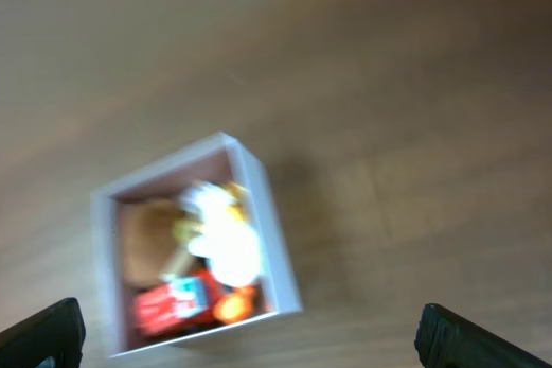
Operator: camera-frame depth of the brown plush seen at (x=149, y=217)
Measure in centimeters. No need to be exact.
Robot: 40 centimeters.
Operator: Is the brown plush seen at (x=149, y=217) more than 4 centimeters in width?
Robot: Yep.
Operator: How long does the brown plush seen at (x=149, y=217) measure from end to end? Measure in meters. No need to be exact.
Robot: 0.10 meters.
